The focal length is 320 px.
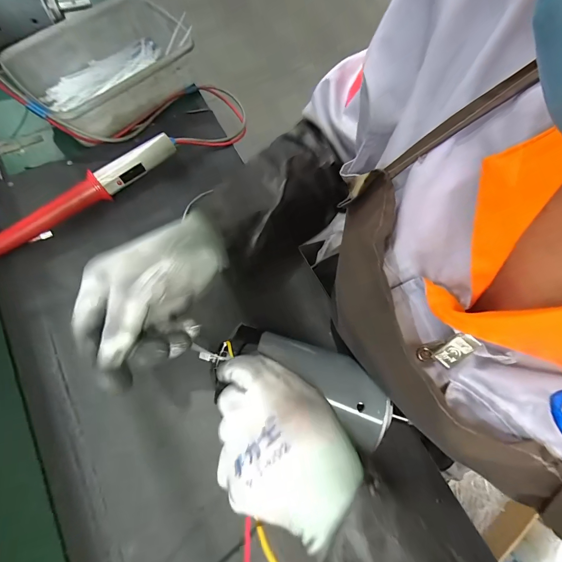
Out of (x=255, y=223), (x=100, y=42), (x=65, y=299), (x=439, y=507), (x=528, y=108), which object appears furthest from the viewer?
(x=100, y=42)

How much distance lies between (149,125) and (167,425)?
409mm

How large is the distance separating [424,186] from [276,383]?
0.528 feet

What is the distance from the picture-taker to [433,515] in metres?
0.311

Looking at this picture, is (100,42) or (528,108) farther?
(100,42)

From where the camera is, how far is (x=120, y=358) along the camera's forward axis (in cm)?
22.9

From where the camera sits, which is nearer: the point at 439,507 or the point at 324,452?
the point at 324,452

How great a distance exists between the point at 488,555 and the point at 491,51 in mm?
396

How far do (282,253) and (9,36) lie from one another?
0.540 m

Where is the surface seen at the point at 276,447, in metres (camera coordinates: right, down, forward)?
(-0.003, 0.103, 0.200)

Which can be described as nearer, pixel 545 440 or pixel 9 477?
pixel 545 440

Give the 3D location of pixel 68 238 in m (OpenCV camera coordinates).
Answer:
(-0.262, -0.053, 0.389)

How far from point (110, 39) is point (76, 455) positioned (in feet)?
1.881

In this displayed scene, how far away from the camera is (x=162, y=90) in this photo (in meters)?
0.450

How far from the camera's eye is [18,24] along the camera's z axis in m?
0.454

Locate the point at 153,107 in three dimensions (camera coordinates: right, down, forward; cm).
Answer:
(-18.8, -25.8, 45.9)

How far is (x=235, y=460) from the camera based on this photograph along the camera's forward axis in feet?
0.700

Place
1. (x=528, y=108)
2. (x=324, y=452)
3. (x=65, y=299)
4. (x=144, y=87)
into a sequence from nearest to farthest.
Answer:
1. (x=528, y=108)
2. (x=324, y=452)
3. (x=65, y=299)
4. (x=144, y=87)

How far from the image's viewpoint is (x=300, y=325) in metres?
0.368

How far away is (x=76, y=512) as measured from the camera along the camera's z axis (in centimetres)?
30.6

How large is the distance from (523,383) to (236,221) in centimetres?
21.6

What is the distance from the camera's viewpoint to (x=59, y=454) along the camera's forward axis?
32.2cm

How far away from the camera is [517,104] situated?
14.6 centimetres
